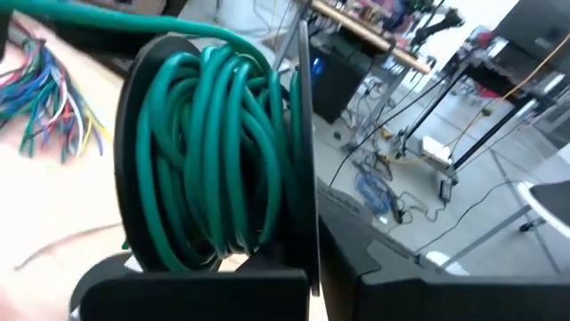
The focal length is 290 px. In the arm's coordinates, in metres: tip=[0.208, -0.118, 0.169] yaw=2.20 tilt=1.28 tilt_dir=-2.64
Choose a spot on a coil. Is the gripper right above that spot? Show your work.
Coil: pixel (214, 152)
Going straight down, the gripper lands: below the image
Error right in the image ≈ -0.041 m
Error up in the image ≈ -0.006 m (measured in the arm's xy plane; from this camera angle, the point appears above the landing spot)
Image right, in the arm's axes = (cos(yaw), sin(yaw)) = (cos(2.20), sin(2.20)) = (-0.589, 0.808)
Image up, in the arm's axes = (-sin(yaw), cos(yaw)) = (-0.808, -0.589)
Move = error right × image right + error up × image up = -0.041 × (-0.589, 0.808) + (-0.006) × (-0.808, -0.589) = (0.029, -0.030) m
Goal = tip + move = (0.208, -0.118) + (0.029, -0.030) = (0.237, -0.148) m
Length of the move = √(0.029² + (-0.030)²) = 0.042 m
Lined up (within 0.02 m)? 0.042 ≥ 0.02, so no
